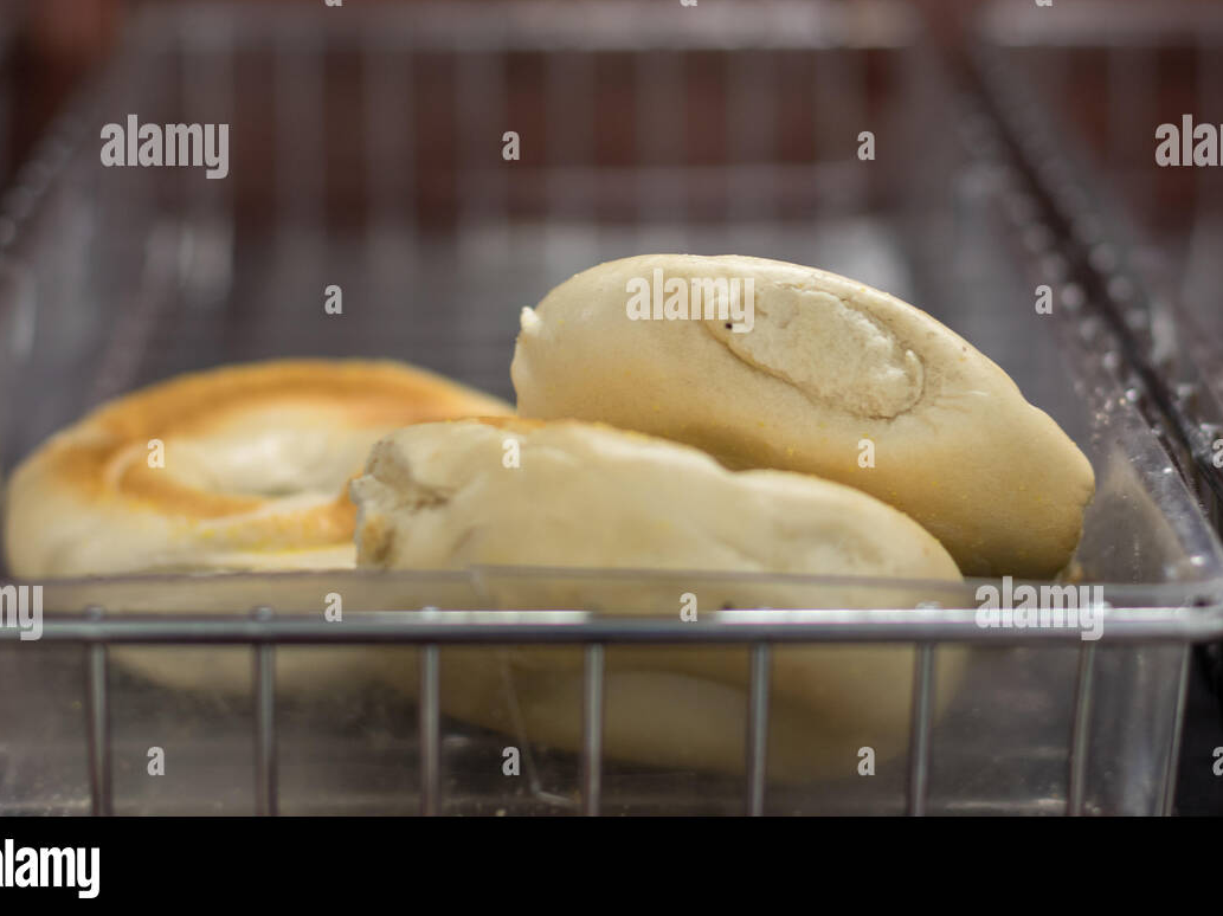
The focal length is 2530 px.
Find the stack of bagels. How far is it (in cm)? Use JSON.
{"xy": [606, 486], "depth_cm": 41.6}
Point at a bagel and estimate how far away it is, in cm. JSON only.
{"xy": [670, 558], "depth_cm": 41.5}
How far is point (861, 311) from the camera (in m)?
0.450
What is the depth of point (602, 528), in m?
0.416
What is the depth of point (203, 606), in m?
0.410
